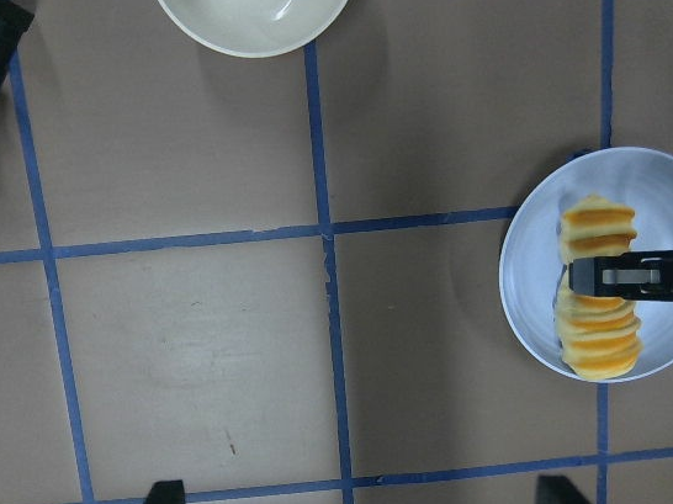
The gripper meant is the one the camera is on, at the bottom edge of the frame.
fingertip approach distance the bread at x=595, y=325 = 28.9 centimeters.
